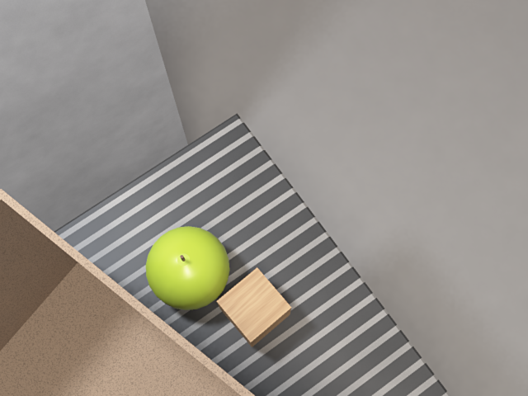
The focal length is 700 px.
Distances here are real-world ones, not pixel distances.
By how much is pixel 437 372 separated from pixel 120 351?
753 mm

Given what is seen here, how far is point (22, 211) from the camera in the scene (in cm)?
38.9

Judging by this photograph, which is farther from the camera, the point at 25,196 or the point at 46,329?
the point at 25,196

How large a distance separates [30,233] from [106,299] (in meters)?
0.11

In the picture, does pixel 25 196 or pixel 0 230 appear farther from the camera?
pixel 25 196

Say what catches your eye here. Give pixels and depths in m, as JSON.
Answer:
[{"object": "cube", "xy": [254, 307], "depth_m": 0.504}]

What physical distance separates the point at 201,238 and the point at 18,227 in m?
0.13

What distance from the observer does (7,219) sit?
1.354 feet

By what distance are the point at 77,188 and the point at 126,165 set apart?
0.256 ft

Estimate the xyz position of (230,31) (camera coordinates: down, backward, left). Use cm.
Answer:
(-31.8, -133.9, 6.4)

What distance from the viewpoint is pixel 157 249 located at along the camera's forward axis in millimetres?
505

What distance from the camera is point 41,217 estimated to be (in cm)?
97.9

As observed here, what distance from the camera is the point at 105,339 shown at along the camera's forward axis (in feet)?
1.75

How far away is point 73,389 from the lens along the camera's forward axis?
52.2cm

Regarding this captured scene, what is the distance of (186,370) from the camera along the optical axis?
0.53 m

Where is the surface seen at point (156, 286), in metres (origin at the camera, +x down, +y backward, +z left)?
(0.064, -0.503, 0.077)

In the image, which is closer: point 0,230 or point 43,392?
point 0,230

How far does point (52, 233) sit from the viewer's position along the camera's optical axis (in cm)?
38.5
